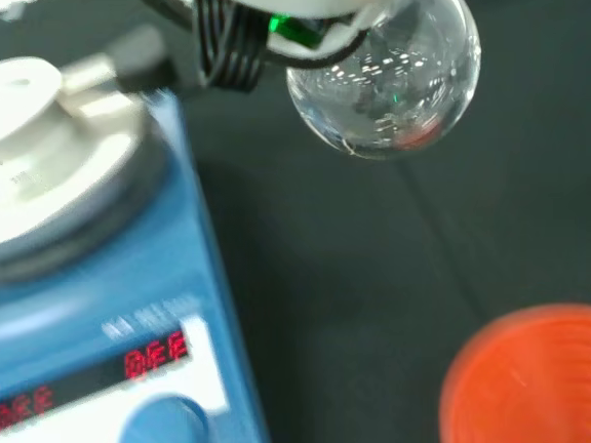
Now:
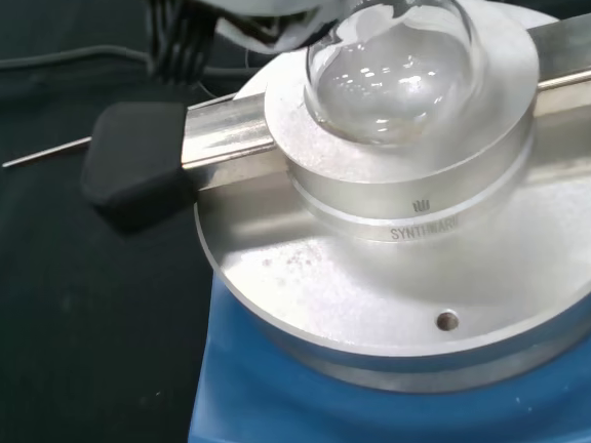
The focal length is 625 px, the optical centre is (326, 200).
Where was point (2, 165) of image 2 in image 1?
out of view
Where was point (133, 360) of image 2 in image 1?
out of view
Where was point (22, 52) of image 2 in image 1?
out of view
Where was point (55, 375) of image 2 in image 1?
out of view
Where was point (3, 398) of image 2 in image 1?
out of view
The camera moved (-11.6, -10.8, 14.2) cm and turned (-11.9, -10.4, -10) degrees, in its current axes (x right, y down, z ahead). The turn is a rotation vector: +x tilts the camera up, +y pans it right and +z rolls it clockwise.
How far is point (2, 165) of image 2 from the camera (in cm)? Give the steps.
In image 1: out of view, so can't triangulate
Estimated depth ≈ 37.2 cm
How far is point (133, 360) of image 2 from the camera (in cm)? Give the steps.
In image 1: out of view, so can't triangulate
Estimated depth ≈ 27.5 cm
